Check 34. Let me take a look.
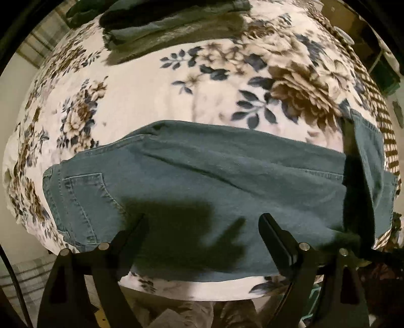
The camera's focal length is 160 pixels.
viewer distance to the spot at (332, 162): 17.2 cm
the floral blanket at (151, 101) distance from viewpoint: 22.7 cm
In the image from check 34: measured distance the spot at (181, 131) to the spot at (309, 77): 26.2 cm
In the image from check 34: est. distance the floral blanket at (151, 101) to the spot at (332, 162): 30.5 cm
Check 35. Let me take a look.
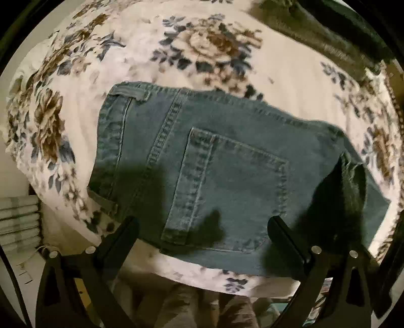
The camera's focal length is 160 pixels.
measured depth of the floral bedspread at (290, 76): 19.0 cm
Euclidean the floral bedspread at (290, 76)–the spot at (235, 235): 26.8 cm
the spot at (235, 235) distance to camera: 19.6 cm
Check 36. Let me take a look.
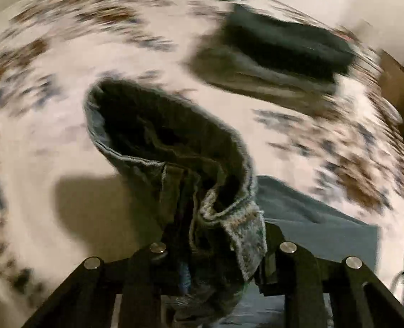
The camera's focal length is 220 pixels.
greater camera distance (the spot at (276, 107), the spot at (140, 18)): the spot at (140, 18)
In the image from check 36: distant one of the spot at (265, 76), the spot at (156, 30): the spot at (156, 30)
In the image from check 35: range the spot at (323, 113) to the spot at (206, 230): 26.6 cm
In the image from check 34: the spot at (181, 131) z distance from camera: 20.0 cm
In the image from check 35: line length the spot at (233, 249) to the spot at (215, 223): 5.4 cm
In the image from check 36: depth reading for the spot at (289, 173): 38.1 cm
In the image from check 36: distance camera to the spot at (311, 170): 39.9 cm
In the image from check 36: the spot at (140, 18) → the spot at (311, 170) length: 65.0 cm
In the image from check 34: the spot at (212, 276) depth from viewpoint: 17.0 cm
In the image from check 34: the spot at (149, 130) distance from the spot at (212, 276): 22.0 cm
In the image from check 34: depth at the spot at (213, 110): 21.4 cm
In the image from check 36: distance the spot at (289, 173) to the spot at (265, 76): 19.8 cm
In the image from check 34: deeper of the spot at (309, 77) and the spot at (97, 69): the spot at (97, 69)
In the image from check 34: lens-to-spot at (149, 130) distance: 20.4 cm
